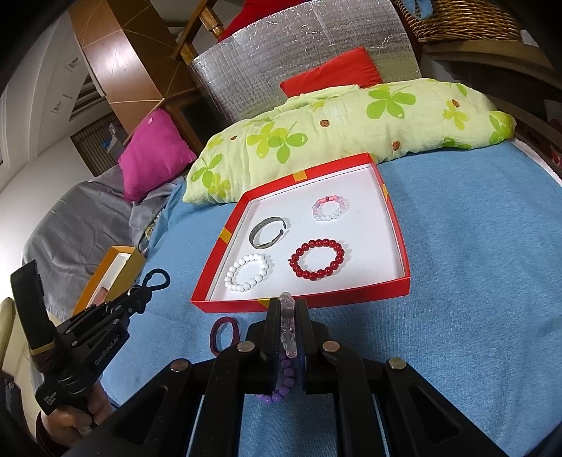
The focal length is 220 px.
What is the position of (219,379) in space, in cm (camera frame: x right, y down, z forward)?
(-2.0, 4.0, 5.5)

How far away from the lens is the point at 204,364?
0.067m

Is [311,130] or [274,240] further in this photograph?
[311,130]

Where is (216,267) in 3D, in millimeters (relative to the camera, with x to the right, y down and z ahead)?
(-108, 31, 331)

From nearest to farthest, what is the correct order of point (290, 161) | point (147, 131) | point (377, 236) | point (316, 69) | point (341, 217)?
1. point (377, 236)
2. point (341, 217)
3. point (290, 161)
4. point (316, 69)
5. point (147, 131)

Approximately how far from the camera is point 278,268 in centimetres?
27.7

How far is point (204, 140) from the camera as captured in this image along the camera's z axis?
941 mm

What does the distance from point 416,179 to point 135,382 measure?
56.8 centimetres

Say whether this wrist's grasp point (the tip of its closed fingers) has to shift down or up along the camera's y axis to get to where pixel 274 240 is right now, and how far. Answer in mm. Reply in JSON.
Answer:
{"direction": "up", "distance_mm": 47}

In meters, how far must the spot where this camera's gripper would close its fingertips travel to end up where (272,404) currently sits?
0.114

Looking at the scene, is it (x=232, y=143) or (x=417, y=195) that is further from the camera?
(x=232, y=143)

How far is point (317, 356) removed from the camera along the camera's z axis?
0.071 meters

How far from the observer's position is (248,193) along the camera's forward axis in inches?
17.44

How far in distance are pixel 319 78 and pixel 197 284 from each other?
88.0 cm

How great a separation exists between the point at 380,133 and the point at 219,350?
41.7 centimetres

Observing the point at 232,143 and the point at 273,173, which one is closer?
the point at 273,173

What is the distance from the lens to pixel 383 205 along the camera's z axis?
10.64 inches

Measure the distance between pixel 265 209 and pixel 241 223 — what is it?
0.179 feet

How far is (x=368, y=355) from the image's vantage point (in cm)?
15.8

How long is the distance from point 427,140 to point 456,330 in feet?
1.061

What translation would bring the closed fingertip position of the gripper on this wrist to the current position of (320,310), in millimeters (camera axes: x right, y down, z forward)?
(35, 28, 82)

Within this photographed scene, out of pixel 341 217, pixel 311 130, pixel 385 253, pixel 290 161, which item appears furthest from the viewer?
pixel 290 161

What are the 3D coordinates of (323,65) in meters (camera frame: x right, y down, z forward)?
(0.160, -0.759, 0.645)

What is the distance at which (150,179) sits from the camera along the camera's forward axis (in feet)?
2.453

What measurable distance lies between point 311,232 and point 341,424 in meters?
0.266

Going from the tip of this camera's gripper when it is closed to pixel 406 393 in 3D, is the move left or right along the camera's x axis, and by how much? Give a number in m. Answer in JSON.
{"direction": "right", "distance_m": 0.036}

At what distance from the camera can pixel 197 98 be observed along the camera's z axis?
2.832ft
